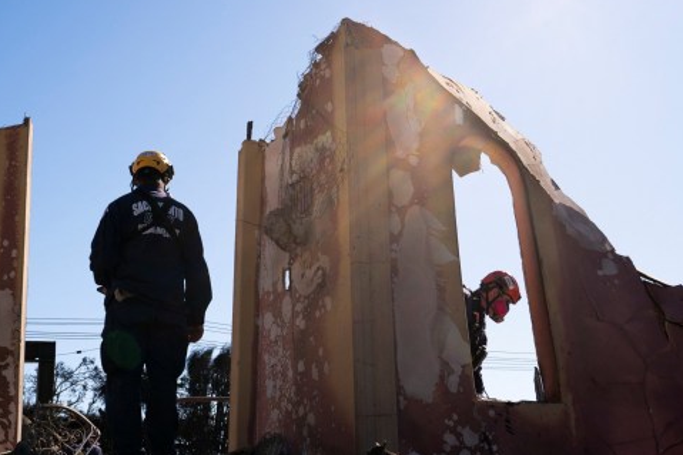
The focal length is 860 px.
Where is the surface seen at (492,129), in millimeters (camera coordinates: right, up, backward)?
(1046, 681, -5999)

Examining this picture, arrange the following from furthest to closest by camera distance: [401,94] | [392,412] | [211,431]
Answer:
[211,431] → [401,94] → [392,412]

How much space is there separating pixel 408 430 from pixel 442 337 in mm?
630

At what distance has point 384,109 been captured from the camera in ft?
18.0

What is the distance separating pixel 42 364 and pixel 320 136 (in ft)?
13.4

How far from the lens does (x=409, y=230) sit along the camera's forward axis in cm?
529

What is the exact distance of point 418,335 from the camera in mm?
5083

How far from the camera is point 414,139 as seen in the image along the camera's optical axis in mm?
5550

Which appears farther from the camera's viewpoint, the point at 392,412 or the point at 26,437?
the point at 26,437

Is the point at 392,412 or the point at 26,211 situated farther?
the point at 26,211

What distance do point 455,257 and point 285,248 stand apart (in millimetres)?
1294

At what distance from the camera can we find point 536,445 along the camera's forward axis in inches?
207

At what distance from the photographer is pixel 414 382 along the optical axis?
16.2 ft

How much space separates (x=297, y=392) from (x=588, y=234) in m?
2.33

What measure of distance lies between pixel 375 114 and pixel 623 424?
2.59m

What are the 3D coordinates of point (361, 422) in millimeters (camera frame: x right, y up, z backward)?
(109, -1068, -4690)

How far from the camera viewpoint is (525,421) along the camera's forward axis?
526cm

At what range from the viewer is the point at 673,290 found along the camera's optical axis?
635cm

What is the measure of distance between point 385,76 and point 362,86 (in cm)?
20

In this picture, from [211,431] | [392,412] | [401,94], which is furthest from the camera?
[211,431]

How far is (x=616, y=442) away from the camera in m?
5.58

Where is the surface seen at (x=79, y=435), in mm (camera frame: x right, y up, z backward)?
(-1896, -1504, -6137)
